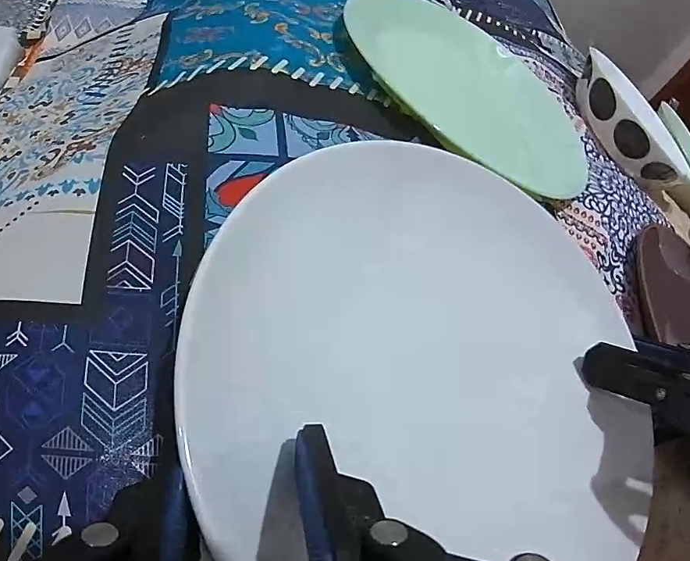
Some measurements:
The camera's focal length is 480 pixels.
- farther of the spot at 595,10 and the spot at 236,508: the spot at 595,10
- farther of the spot at 275,422 and the spot at 636,261: the spot at 636,261
- farther of the spot at 53,434 and the spot at 485,123: the spot at 485,123
- distance camera to the spot at 520,443: 6.4 inches
- dist the spot at 236,508 to the spot at 275,422: 1.0 inches
- dist the spot at 636,261 to the spot at 53,434: 11.7 inches
